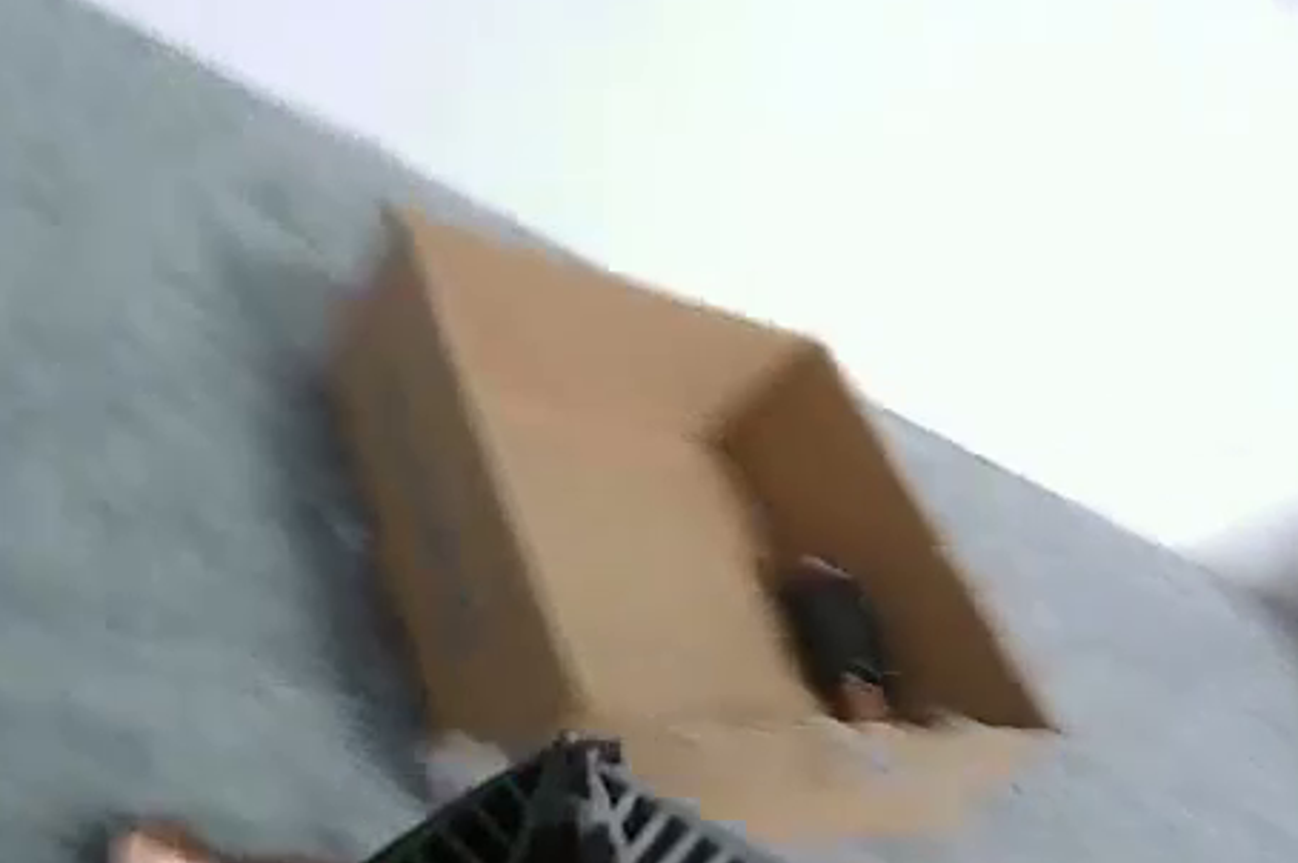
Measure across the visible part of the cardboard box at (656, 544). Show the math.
True span ≈ 18.2 cm
Opposite edges: (346, 442), (1011, 661)
Span in pixels = √((1011 − 346)² + (661 − 442)²) = 700 px
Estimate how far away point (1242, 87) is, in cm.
44.3
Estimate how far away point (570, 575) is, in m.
0.339
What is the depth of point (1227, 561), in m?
0.612
